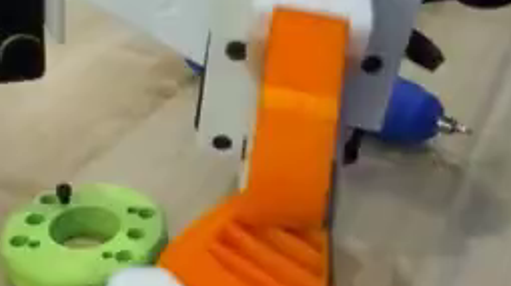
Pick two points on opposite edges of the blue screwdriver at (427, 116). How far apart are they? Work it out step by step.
True size ≈ 3.5 cm
Edges: (414, 145), (437, 98)
Size in pixels = sqrt((437 - 414)^2 + (145 - 98)^2) = 52 px
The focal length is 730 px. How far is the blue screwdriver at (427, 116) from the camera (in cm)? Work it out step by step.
Depth = focal length * true size / size in pixels = 730 * 3.5 / 52 = 49.1 cm
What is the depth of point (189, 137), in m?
0.518
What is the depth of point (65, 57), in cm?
60.4
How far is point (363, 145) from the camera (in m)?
0.527
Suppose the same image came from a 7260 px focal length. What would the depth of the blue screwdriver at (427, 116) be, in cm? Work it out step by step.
Depth = focal length * true size / size in pixels = 7260 * 3.5 / 52 = 488.7 cm
